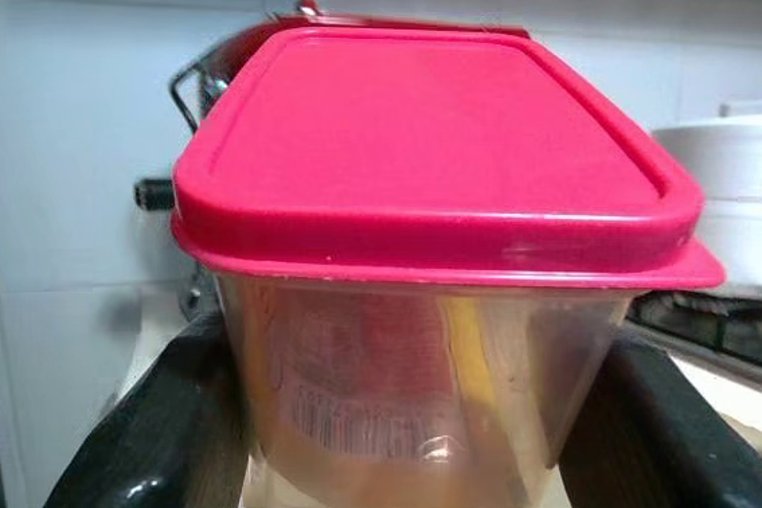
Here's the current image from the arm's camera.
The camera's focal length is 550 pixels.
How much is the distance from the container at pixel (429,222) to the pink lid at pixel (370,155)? 1.7 centimeters.
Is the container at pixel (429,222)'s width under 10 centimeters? Yes.
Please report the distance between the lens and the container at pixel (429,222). 5.5 centimeters.
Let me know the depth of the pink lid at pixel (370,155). 6.9 centimeters.
